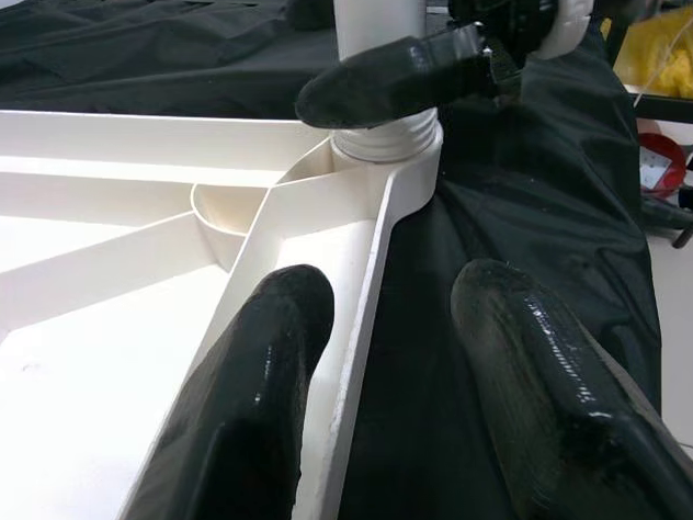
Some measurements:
the point at (x=411, y=56) vs the point at (x=398, y=145) farther: the point at (x=398, y=145)
the point at (x=24, y=421) vs the point at (x=564, y=252) farther: the point at (x=564, y=252)
the point at (x=318, y=106) vs the point at (x=138, y=302) farther: the point at (x=138, y=302)
